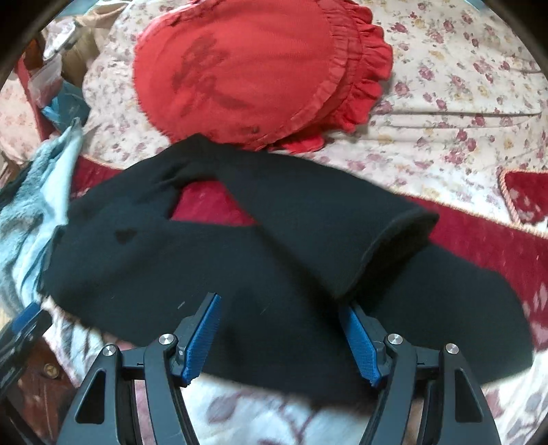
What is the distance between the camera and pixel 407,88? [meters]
0.206
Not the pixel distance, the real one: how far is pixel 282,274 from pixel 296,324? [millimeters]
34
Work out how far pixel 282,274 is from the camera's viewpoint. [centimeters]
13.8
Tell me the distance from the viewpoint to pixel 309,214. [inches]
5.2
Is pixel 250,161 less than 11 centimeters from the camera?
no
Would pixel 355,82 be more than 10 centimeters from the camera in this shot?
yes
